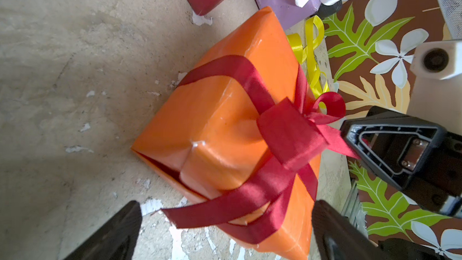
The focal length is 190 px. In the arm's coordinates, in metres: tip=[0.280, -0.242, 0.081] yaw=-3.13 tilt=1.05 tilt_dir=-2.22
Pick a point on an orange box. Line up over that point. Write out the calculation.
Orange box: pixel (202, 142)
Spot straight below the gripper: (230, 211)
Gap right in the picture ≈ -0.024 m
Gap up in the picture ≈ 0.030 m
Picture right, in the arm's axes = (cos(yaw), sin(yaw)) = (cos(-3.13), sin(-3.13)) = (-1.000, -0.012)
Picture up, in the arm's axes = (-sin(yaw), cos(yaw)) = (0.012, -1.000)
Move = gap right · picture right + gap up · picture up = -0.024 · (-1.000, -0.012) + 0.030 · (0.012, -1.000) = (0.024, -0.030) m
Goal = tip + move = (0.280, -0.242) + (0.024, -0.030) = (0.304, -0.272) m
Distance to move = √(0.024² + (-0.030)²) = 0.038 m
Lined up to begin with (within 0.02 m)? 0.038 ≥ 0.02, so no
